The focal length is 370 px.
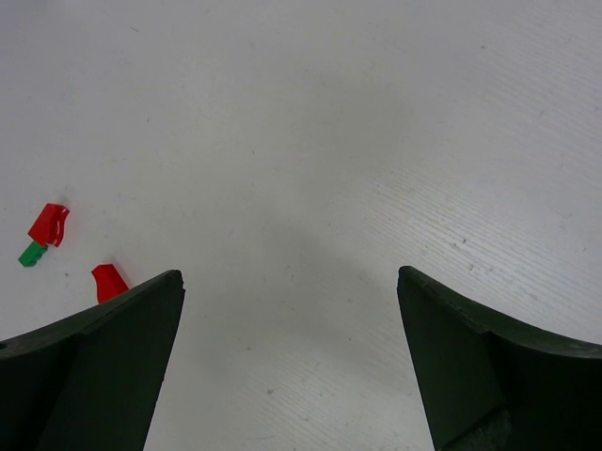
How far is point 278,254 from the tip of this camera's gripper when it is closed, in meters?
0.130

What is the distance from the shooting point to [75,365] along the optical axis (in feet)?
0.257

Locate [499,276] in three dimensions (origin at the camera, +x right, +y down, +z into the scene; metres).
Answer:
(0.133, 0.033, 0.251)

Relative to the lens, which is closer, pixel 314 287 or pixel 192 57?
pixel 314 287

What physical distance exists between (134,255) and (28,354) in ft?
0.809

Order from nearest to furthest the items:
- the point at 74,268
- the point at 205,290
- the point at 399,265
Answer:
the point at 399,265
the point at 205,290
the point at 74,268

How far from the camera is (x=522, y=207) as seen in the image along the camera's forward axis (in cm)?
25.0

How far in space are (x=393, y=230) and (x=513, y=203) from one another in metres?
0.082

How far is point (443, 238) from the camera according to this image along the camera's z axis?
0.848ft

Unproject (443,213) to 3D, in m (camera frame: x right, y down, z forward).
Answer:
(0.098, -0.010, 0.259)

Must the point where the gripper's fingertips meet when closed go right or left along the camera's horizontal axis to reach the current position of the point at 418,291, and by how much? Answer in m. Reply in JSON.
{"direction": "right", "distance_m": 0.043}

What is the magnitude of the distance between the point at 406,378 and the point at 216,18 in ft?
1.025

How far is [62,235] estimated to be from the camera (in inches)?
12.29

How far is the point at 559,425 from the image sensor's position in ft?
0.194

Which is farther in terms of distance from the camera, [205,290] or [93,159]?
[93,159]

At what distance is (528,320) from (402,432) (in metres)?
0.115

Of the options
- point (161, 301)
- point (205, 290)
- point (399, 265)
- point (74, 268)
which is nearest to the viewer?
point (161, 301)

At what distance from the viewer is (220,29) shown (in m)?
0.298

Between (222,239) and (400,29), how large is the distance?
0.205 m

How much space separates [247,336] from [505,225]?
0.656 feet

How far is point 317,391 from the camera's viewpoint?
0.879 feet

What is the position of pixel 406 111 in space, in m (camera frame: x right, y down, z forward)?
(0.075, -0.085, 0.268)

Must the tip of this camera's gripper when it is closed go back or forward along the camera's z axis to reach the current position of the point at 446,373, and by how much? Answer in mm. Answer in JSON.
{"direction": "back", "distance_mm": 50}

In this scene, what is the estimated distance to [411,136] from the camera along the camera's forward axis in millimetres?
266

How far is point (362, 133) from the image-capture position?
27.3 centimetres

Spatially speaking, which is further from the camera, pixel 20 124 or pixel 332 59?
pixel 20 124

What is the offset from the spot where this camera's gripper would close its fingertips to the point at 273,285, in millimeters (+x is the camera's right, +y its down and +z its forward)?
(-17, 23, 129)
